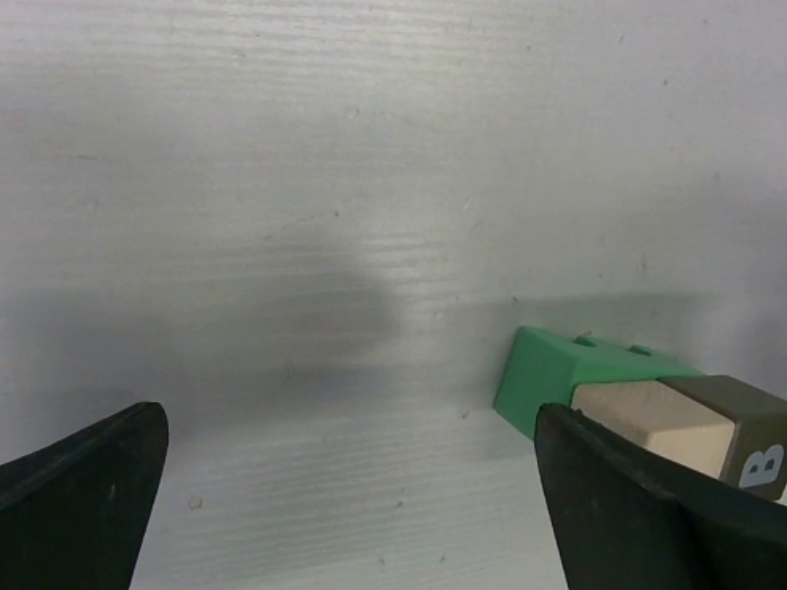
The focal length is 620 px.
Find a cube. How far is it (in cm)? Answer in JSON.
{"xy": [649, 414], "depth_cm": 15.3}
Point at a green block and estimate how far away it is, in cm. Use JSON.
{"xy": [547, 366], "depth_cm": 17.8}
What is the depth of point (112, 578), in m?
0.12
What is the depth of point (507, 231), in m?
0.18
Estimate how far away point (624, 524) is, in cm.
9.7
